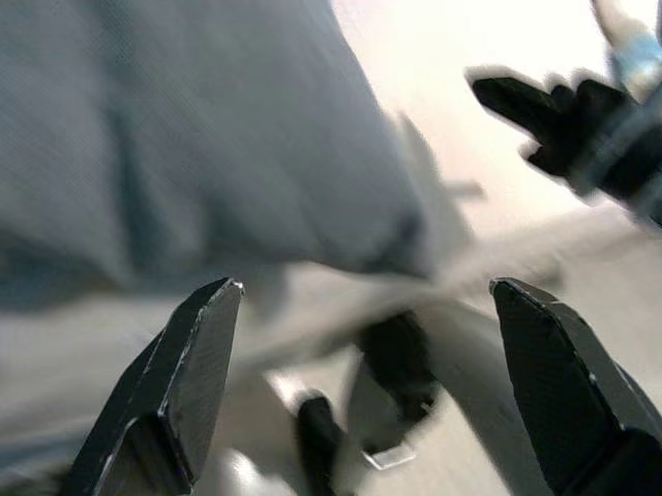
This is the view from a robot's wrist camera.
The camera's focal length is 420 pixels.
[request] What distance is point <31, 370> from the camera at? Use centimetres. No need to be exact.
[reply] about 18 cm
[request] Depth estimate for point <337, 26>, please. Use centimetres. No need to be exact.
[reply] about 19 cm
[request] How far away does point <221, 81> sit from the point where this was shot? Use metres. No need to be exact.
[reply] about 0.15 m
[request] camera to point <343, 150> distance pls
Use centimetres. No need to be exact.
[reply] about 17 cm
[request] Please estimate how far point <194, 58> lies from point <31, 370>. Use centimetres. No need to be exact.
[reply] about 15 cm
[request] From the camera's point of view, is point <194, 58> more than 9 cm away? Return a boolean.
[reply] true
